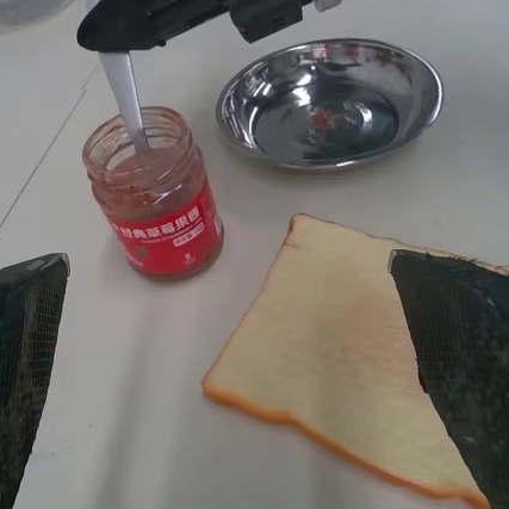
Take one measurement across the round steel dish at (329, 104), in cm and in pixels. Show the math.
Actual size ≈ 13.8 cm
Endpoints: (217, 104), (441, 104)
Size in the image = 441 - 217 = 224 px
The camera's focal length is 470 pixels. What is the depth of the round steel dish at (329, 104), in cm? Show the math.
Distance from the camera = focal length · actual size / size in the image = 470 · 13.8 / 224 = 29.0 cm
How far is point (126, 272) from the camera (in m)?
0.27
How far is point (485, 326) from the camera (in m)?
0.07
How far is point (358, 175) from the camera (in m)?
0.27
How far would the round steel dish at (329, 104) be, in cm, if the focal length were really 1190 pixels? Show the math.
Distance from the camera = focal length · actual size / size in the image = 1190 · 13.8 / 224 = 73.3 cm
